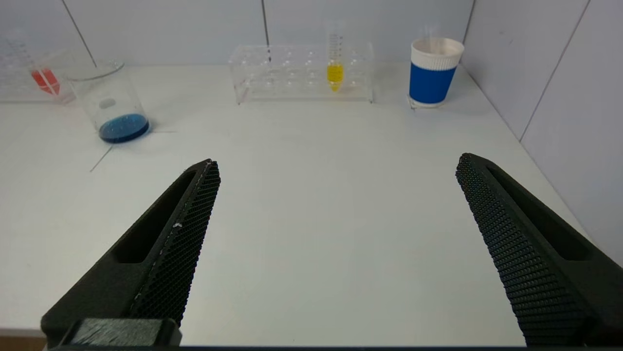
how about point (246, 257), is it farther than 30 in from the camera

No.

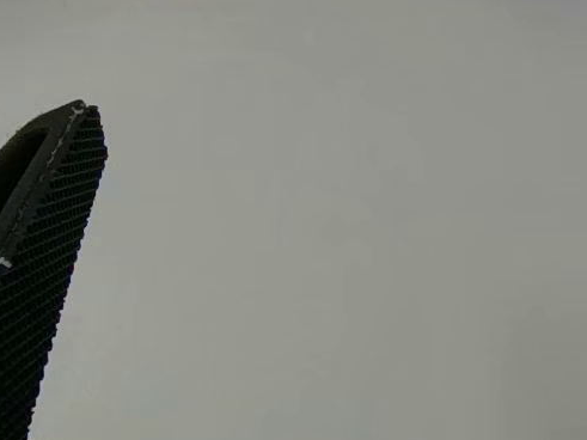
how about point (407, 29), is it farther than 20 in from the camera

No.

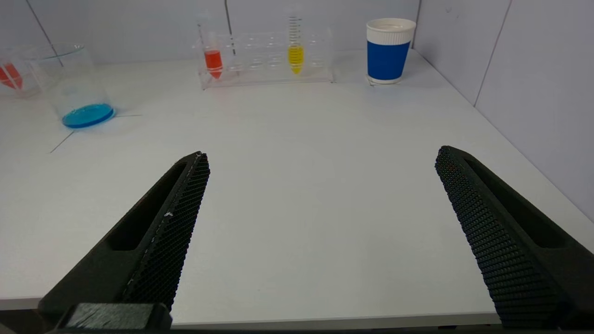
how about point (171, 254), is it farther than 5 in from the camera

No.

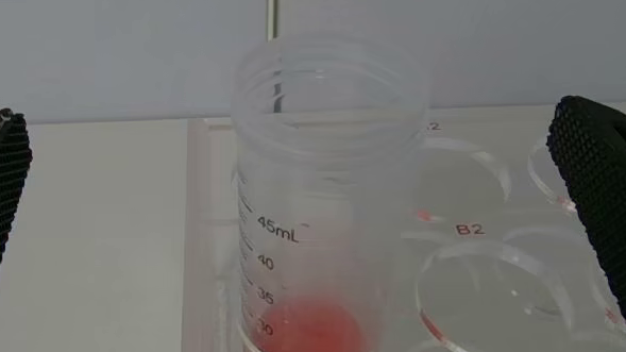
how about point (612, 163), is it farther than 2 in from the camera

Yes.

